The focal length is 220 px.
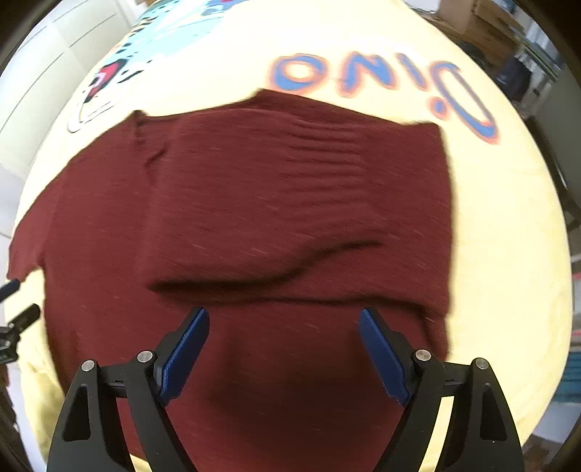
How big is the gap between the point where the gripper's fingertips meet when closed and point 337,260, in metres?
0.055

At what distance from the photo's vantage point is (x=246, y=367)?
159mm

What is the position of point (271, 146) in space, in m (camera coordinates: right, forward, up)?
(-0.014, 0.181, 0.087)

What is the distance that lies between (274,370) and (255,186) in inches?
5.75

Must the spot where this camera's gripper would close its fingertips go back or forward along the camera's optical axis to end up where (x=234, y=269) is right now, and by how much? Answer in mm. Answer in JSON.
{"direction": "forward", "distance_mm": 23}

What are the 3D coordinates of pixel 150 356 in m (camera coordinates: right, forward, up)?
(-0.054, 0.069, -0.043)

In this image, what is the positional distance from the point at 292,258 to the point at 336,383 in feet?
0.347

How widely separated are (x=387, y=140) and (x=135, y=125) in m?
0.301

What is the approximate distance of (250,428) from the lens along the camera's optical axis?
0.477ft

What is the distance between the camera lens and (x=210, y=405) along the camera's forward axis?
152 millimetres

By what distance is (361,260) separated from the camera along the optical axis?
0.520ft

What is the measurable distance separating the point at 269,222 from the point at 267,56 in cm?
28.8

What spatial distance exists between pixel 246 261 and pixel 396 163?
14.3cm

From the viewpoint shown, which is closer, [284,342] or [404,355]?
[404,355]

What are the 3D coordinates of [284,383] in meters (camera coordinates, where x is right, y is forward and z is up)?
(-0.002, 0.154, -0.108)

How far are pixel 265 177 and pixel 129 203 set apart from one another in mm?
149

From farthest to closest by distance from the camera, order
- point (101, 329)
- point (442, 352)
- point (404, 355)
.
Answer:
1. point (101, 329)
2. point (442, 352)
3. point (404, 355)

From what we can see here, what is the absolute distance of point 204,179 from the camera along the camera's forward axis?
16.9 centimetres

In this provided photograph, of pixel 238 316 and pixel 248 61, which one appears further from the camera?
pixel 248 61

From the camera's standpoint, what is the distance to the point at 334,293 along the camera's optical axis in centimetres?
15.9

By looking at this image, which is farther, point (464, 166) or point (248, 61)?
point (248, 61)

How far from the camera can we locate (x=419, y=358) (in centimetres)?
7.0

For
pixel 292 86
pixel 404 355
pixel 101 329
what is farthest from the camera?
pixel 292 86

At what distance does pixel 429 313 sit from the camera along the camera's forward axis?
147mm

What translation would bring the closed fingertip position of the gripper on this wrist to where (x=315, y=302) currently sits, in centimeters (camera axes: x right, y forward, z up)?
(2.0, 3.7, -0.5)

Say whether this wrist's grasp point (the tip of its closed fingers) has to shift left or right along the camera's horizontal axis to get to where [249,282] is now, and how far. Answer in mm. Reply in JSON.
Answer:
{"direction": "left", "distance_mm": 29}

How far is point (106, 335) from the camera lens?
0.559ft
